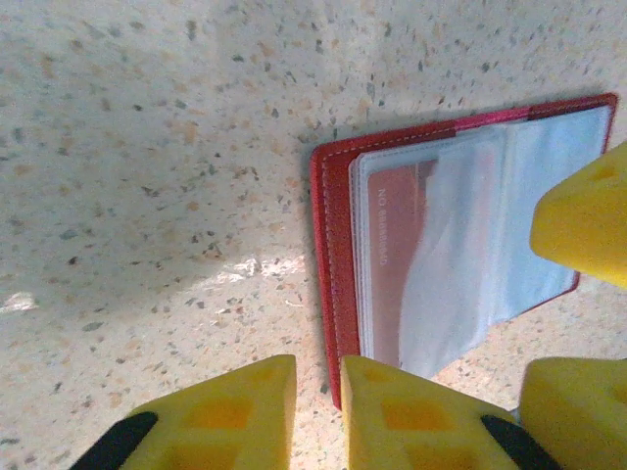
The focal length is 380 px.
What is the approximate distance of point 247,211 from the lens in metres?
0.11

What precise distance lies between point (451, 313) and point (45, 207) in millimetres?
144

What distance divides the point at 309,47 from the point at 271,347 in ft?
0.32

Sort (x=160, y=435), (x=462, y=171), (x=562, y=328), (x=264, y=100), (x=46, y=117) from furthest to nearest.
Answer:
(x=562, y=328), (x=462, y=171), (x=264, y=100), (x=46, y=117), (x=160, y=435)

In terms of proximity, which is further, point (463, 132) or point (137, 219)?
point (463, 132)

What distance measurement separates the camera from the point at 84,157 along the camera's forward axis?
91 mm

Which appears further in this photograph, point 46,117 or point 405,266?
point 405,266

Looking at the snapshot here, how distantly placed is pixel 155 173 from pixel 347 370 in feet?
0.23

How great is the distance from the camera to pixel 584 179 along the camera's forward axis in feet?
0.27

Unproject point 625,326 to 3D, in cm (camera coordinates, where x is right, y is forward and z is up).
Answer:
(22.9, 27.7, -6.8)

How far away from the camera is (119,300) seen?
105 millimetres

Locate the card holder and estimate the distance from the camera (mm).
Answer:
(333, 245), 124 mm

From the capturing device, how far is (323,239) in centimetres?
12.2

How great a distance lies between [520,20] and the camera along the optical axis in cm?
13.9

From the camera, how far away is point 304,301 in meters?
0.13

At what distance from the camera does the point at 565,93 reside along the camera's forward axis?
16.4 cm

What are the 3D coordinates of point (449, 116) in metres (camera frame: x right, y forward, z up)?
(0.049, 0.138, 0.043)

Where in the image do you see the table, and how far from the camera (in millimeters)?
(147,195), 100 millimeters

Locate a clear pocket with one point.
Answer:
(470, 255)

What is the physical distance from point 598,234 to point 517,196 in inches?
3.25
